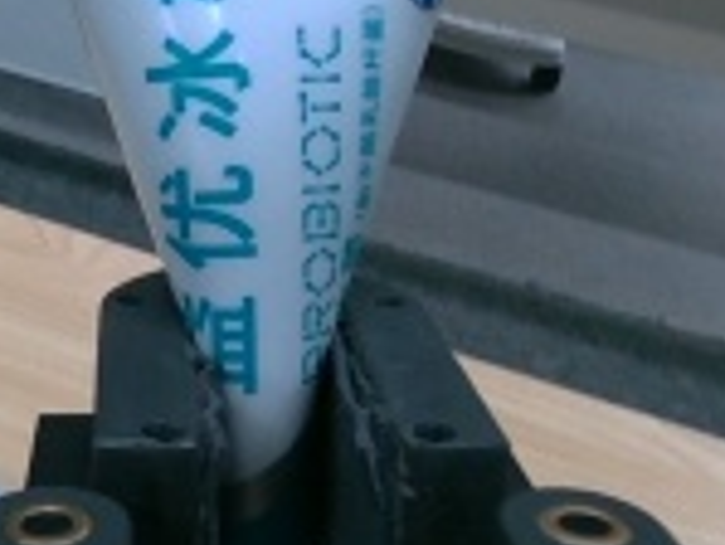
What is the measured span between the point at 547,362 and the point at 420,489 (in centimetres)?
131.8

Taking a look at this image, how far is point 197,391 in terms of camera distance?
8.3 centimetres

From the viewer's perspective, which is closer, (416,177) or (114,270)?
(114,270)

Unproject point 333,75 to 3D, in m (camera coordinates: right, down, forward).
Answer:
(-0.002, -0.014, 0.078)

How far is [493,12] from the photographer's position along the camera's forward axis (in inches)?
54.00

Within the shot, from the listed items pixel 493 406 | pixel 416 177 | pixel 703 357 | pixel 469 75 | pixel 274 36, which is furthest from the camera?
pixel 469 75

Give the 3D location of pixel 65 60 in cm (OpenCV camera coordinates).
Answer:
(-43.3, -31.0, 150.0)

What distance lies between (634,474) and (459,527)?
0.386m

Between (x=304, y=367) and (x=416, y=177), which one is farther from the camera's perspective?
(x=416, y=177)

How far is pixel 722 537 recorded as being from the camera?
0.431 meters

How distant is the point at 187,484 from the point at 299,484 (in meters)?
0.021

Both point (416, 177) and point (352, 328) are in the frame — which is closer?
point (352, 328)

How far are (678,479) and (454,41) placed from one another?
1.477 metres

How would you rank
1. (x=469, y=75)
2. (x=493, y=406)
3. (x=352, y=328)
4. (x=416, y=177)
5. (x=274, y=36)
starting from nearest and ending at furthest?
(x=274, y=36)
(x=352, y=328)
(x=493, y=406)
(x=416, y=177)
(x=469, y=75)

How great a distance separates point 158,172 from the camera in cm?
8.1

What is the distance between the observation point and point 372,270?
144.8cm

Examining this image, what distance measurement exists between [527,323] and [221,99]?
1370mm

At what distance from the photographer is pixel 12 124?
1.564 metres

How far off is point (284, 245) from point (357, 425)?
0.051 feet

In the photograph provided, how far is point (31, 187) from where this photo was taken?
147.5cm

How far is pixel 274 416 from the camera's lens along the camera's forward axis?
91 millimetres

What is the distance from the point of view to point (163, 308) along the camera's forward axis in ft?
0.312

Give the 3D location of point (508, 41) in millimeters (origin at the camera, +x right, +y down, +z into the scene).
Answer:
(231, -383, 1840)
